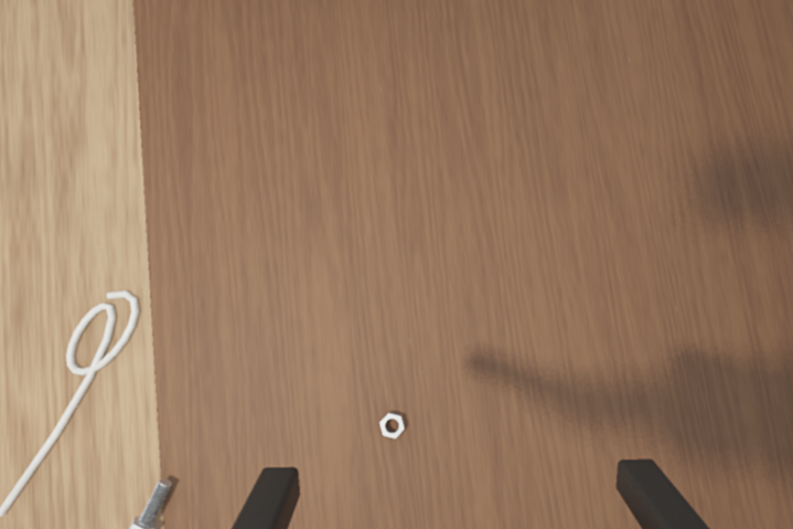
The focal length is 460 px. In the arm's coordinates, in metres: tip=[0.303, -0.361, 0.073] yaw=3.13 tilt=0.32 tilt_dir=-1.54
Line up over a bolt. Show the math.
Bolt: at (151, 508)
Spot straight below the gripper: (442, 400)
Error right in the image ≈ -0.171 m
Error up in the image ≈ -0.057 m
Image right, in the arm's axes = (cos(yaw), sin(yaw)) = (cos(3.13), sin(3.13)) = (-1.000, 0.012)
Image up, in the arm's axes = (-sin(yaw), cos(yaw)) = (-0.012, -1.000)
Move = error right * image right + error up * image up = -0.171 * (-1.000, 0.012) + (-0.057) * (-0.012, -1.000) = (0.172, 0.055) m
Target = tip + move = (0.303, -0.361) + (0.172, 0.055) = (0.475, -0.306) m
Distance to move = sqrt(0.172^2 + 0.055^2) = 0.181 m
Lined up before moving (within 0.02 m)? 0.181 >= 0.02, so no
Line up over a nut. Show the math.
Nut: at (386, 430)
Spot straight below the gripper: (442, 400)
Error right in the image ≈ -0.034 m
Error up in the image ≈ -0.016 m
Image right, in the arm's axes = (cos(yaw), sin(yaw)) = (cos(3.13), sin(3.13)) = (-1.000, 0.012)
Image up, in the arm's axes = (-sin(yaw), cos(yaw)) = (-0.012, -1.000)
Move = error right * image right + error up * image up = -0.034 * (-1.000, 0.012) + (-0.016) * (-0.012, -1.000) = (0.034, 0.016) m
Target = tip + move = (0.303, -0.361) + (0.034, 0.016) = (0.337, -0.345) m
Distance to move = sqrt(0.034^2 + 0.016^2) = 0.038 m
Lined up before moving (within 0.02 m)? 0.038 >= 0.02, so no
